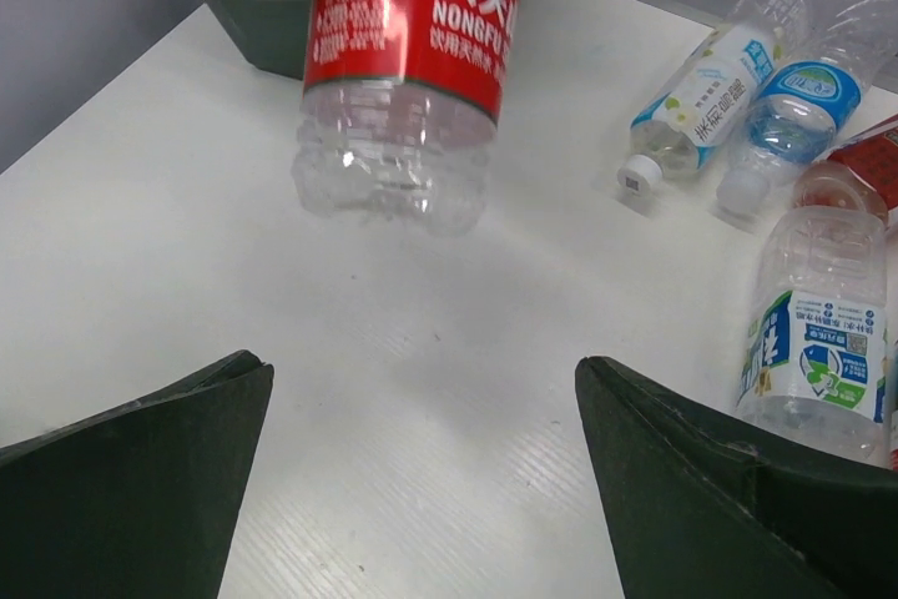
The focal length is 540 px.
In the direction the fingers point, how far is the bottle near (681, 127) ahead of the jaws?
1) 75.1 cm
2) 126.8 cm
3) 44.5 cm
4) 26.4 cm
4) 26.4 cm
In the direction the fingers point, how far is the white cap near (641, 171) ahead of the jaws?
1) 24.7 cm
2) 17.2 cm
1) 24.7 cm
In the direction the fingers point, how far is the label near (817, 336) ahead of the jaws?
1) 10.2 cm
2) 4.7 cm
1) 10.2 cm
